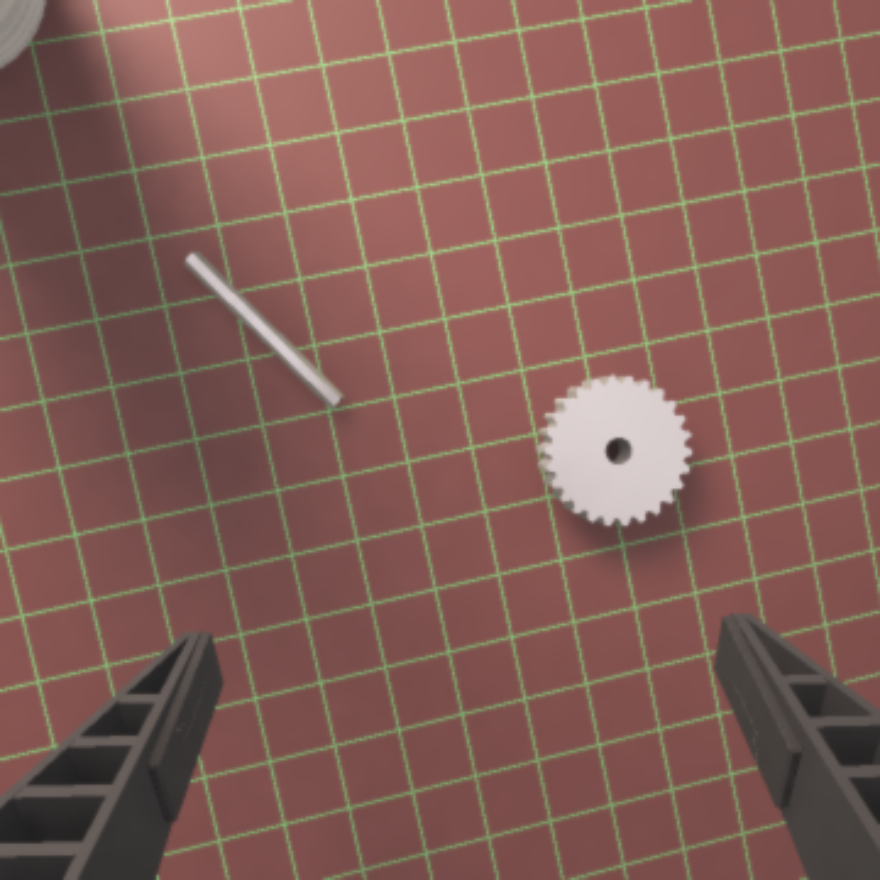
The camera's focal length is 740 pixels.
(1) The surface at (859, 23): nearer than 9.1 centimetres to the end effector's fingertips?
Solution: Nope.
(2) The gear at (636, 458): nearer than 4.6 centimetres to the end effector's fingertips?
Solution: Nope.
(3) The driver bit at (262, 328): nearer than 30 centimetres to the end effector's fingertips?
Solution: Yep.
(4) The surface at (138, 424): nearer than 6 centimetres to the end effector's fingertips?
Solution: Nope.
